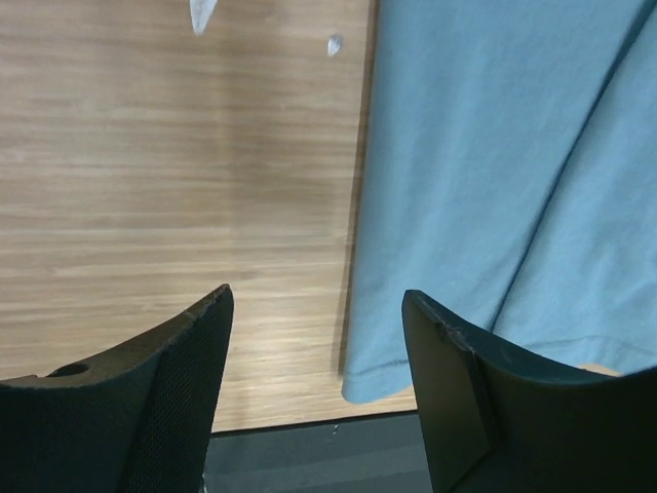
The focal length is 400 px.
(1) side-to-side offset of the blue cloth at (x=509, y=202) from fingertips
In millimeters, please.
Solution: right 92 mm
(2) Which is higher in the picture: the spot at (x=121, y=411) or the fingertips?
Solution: the fingertips
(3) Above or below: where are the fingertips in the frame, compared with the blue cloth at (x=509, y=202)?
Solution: below
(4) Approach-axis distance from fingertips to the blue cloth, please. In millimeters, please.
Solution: approx. 61 mm
